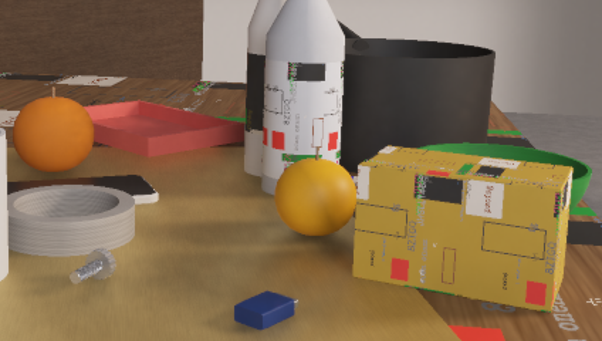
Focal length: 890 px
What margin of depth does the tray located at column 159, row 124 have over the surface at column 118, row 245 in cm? 43.0
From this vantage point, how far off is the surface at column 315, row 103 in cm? 75.1
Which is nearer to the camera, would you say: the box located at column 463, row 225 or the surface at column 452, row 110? box located at column 463, row 225
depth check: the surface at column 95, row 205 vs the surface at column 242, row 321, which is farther surface at column 95, row 205
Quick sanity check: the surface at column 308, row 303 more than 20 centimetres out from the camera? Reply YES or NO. YES
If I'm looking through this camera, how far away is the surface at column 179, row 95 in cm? 129.0
